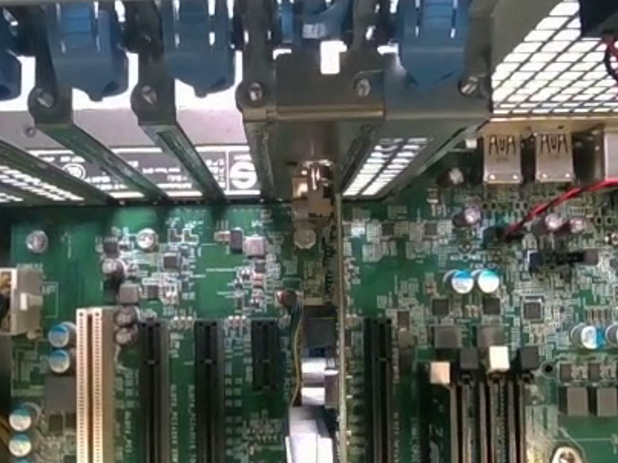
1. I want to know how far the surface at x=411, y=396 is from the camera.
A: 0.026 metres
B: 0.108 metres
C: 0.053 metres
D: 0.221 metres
D
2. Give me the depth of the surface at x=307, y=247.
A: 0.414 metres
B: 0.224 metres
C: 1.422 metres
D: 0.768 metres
B
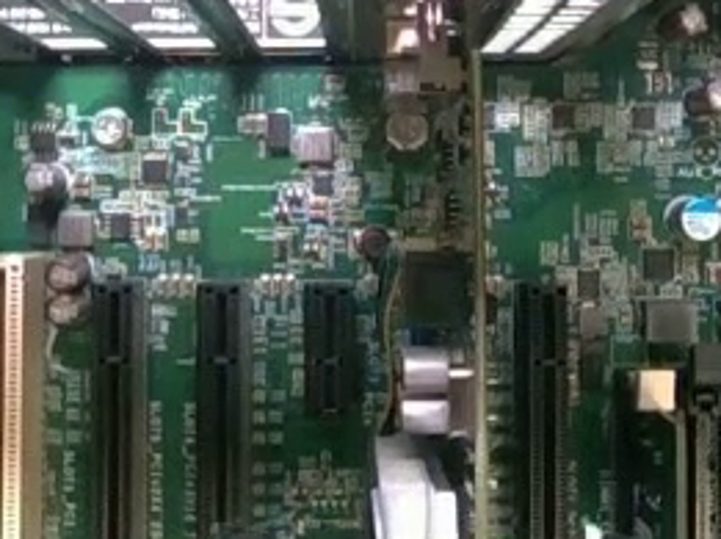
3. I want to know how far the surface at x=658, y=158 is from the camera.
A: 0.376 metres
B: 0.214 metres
B
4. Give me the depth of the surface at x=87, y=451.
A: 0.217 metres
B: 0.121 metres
A
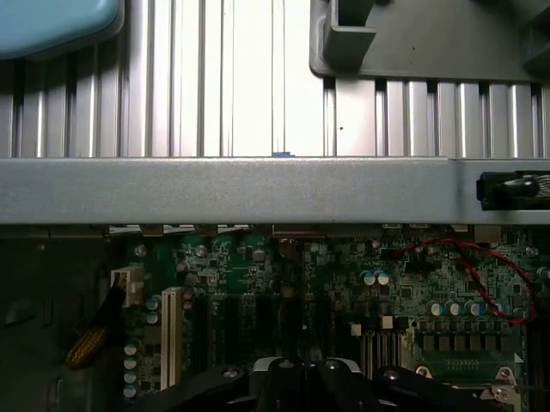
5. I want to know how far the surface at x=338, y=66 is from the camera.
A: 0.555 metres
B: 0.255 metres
B
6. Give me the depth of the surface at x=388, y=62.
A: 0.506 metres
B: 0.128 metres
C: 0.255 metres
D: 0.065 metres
C
